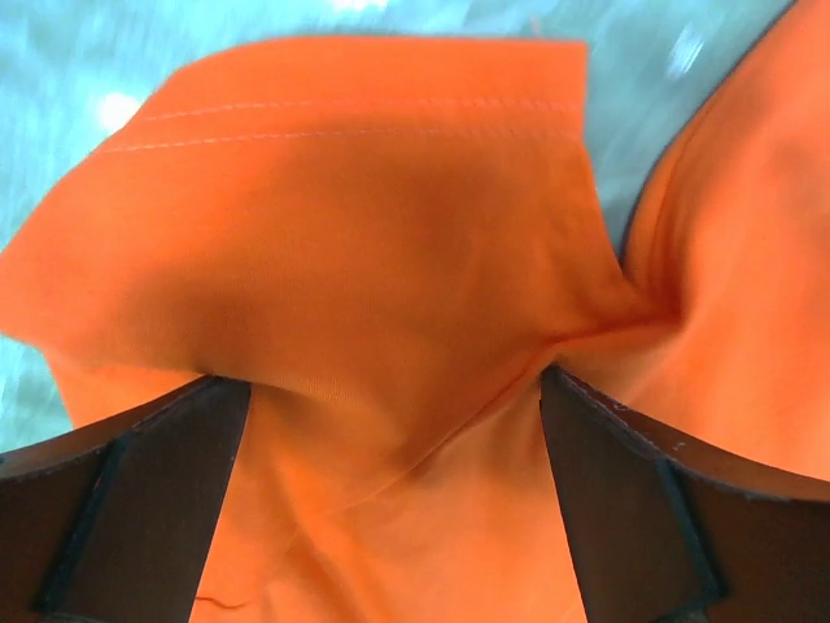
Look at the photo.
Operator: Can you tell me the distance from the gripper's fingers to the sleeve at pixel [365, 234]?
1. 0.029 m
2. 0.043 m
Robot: 2.
